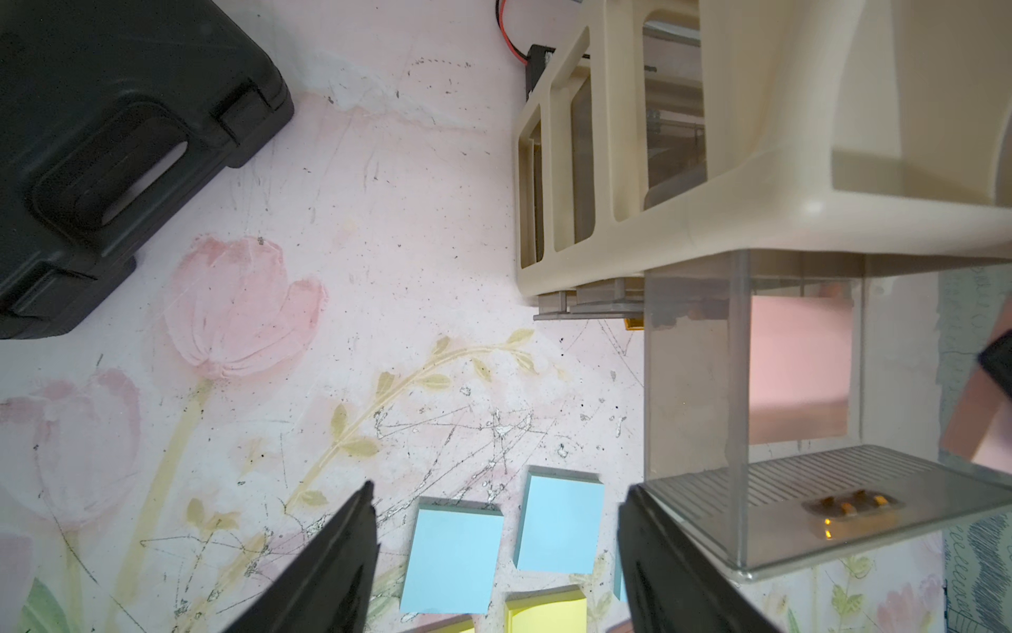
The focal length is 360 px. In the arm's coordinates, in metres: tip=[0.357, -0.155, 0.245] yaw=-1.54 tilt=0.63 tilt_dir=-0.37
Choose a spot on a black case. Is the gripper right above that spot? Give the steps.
Black case: at (128, 77)
Going straight down, the gripper lands at: (429, 397)
Offset right in the picture ~ -0.190 m
Offset up in the picture ~ 0.194 m
Picture right, in the arm's axes = (cos(yaw), sin(yaw)) = (cos(-1.54), sin(-1.54)) = (0.031, -1.000)
Picture up, in the arm's axes = (-sin(yaw), cos(yaw)) = (1.000, 0.031)
Move = offset right * picture right + offset up * picture up = -0.190 * (0.031, -1.000) + 0.194 * (1.000, 0.031) = (0.188, 0.196) m
Target = tip + move = (0.357, -0.155) + (0.188, 0.196) = (0.545, 0.041) m
Distance to move = sqrt(0.188**2 + 0.196**2) = 0.272 m
Lined up (within 0.02 m)? 0.272 >= 0.02, so no
